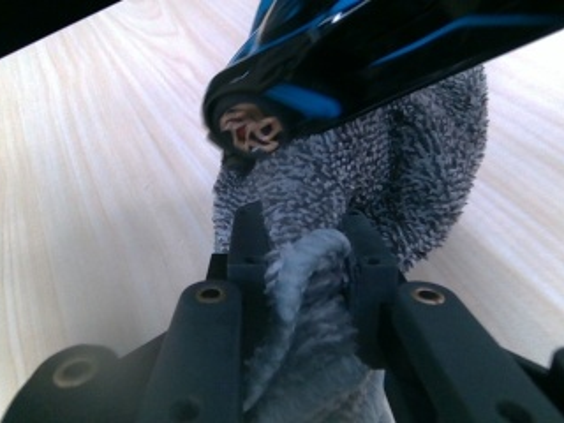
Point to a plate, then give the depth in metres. I can't see the plate here.
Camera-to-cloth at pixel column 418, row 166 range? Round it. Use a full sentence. The cloth at pixel column 418, row 166 is at a depth of 0.10 m.
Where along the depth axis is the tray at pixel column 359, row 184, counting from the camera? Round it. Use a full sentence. The camera can't see the tray from here.
